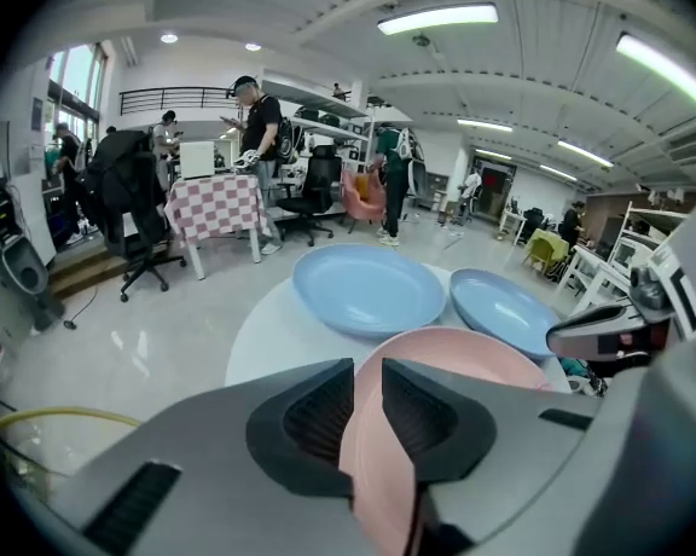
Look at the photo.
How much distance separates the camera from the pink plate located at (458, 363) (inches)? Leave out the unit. 7.6
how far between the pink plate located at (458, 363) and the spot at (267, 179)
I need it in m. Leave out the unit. 1.780
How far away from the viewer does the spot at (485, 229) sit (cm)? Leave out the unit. 431.0
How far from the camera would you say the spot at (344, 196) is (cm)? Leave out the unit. 247.2
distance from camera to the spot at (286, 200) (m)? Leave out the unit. 1.934
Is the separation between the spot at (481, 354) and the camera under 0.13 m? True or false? False.
